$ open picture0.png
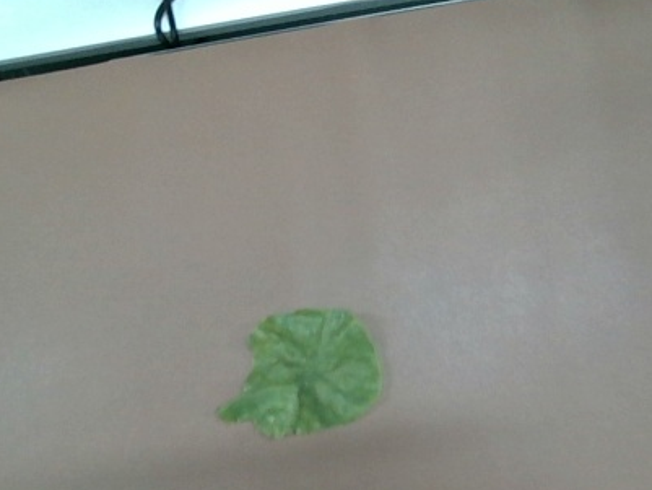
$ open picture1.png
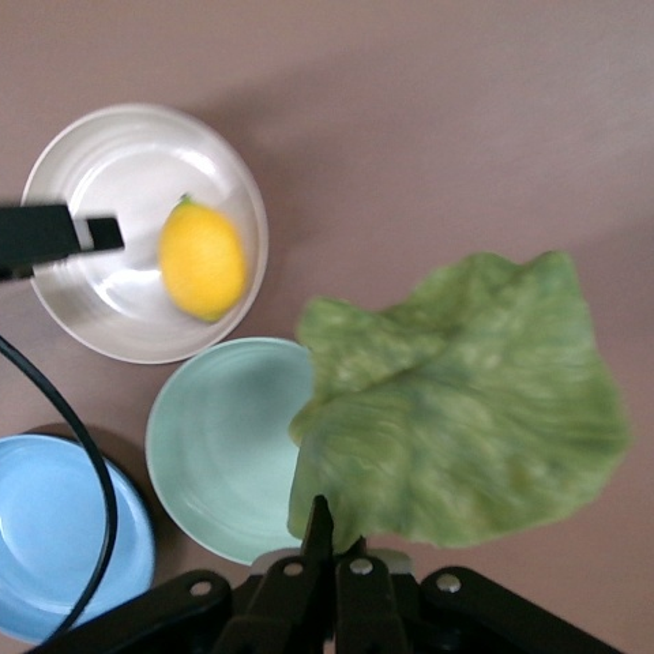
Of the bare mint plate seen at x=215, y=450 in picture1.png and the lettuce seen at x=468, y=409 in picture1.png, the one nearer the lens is the lettuce.
